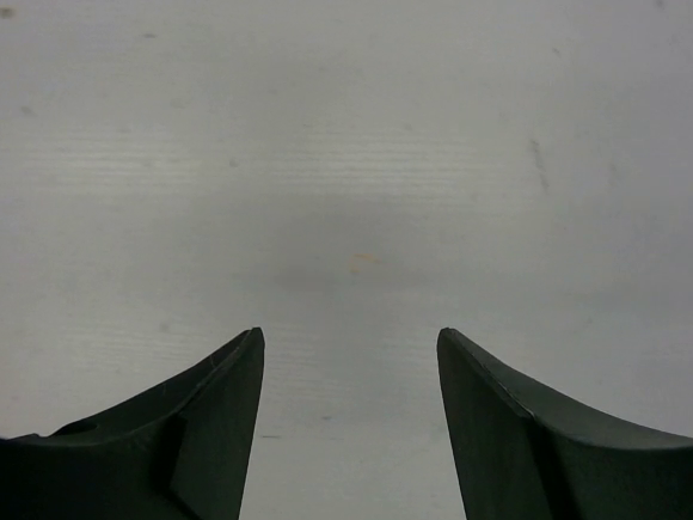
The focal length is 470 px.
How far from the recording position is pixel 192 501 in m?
0.084

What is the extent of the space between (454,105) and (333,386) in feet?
0.520

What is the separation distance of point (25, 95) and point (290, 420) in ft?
0.705

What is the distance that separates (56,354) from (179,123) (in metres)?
0.140

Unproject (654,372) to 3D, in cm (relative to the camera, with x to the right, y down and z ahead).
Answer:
(16.7, 6.1, 24.9)

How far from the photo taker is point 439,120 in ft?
0.771

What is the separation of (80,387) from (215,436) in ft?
0.655

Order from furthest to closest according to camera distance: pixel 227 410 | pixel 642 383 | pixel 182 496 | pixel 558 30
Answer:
pixel 642 383 → pixel 558 30 → pixel 227 410 → pixel 182 496

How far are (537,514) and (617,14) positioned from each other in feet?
0.816

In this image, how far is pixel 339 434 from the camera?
0.256 meters

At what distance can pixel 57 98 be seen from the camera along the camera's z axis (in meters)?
0.236

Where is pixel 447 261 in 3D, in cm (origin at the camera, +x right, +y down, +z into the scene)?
(5.2, 0.1, 24.4)

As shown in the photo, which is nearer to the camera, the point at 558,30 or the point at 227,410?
the point at 227,410

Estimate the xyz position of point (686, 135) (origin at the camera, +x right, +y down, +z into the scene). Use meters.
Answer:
(0.173, -0.063, 0.234)

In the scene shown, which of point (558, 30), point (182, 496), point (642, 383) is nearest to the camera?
point (182, 496)

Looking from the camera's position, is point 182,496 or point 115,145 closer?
point 182,496

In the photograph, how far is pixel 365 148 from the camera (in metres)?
0.237

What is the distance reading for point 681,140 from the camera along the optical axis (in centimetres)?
23.4

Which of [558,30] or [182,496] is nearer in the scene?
[182,496]

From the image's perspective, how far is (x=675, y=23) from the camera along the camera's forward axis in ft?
0.747

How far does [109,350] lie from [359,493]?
157mm

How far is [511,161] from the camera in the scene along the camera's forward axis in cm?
23.7

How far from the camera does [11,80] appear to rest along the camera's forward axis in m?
0.235
